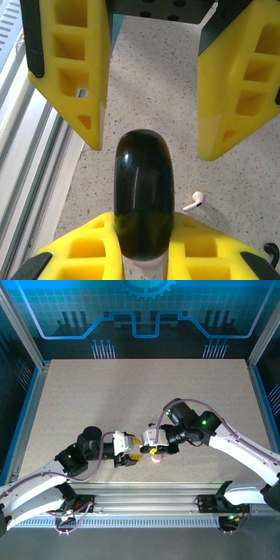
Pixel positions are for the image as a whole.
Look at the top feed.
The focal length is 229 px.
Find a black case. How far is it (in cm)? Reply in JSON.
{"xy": [144, 186], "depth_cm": 6.8}
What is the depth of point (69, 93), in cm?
8.6
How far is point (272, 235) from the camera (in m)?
0.300
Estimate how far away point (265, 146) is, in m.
0.332
